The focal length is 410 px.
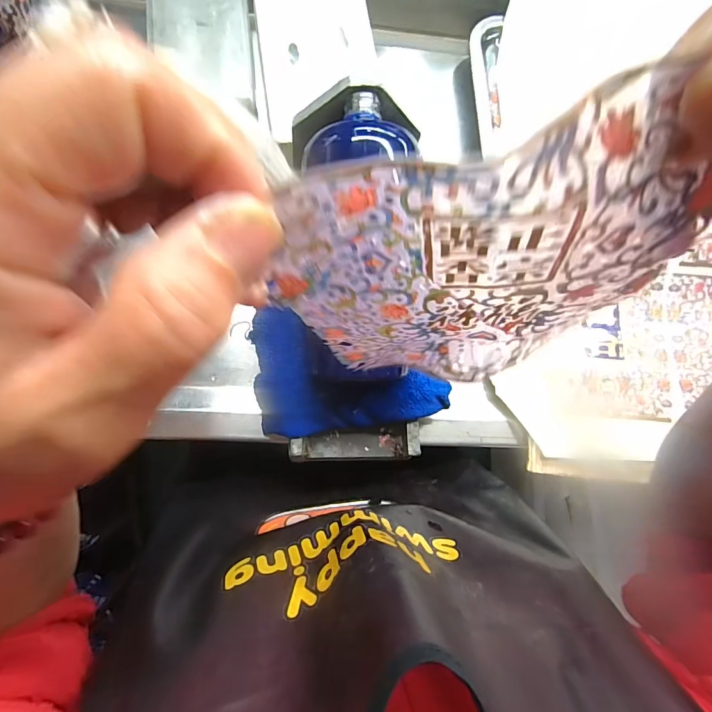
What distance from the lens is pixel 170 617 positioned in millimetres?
207

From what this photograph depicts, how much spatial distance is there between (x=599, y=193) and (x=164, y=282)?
0.304ft

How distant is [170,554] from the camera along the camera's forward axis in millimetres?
272

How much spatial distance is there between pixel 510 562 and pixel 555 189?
8.95 inches

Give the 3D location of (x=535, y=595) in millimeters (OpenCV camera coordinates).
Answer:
(96, 129, 222)

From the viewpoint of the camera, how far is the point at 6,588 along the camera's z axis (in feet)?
0.572

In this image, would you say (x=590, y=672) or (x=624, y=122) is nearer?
(x=624, y=122)

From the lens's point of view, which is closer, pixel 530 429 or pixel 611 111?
pixel 611 111

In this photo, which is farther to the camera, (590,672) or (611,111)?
(590,672)

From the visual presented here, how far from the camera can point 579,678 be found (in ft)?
0.587

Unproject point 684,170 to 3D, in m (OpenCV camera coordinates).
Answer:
(0.075, -0.043, 0.098)

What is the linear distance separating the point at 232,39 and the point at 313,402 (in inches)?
13.18

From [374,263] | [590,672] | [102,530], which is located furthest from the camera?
[102,530]

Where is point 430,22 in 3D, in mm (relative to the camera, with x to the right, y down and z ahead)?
(82, -371, 464)

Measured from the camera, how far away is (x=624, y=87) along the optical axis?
8.5 cm

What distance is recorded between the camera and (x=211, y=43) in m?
0.364

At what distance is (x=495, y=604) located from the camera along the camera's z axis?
216 millimetres

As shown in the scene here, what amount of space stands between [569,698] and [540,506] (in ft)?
2.343

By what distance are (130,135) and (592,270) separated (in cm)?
11.8

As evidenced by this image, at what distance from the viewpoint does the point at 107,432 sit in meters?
0.078

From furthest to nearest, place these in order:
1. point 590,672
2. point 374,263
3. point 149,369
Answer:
point 590,672 → point 374,263 → point 149,369

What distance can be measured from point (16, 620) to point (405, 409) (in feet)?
0.843

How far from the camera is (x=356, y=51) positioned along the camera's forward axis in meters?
0.378
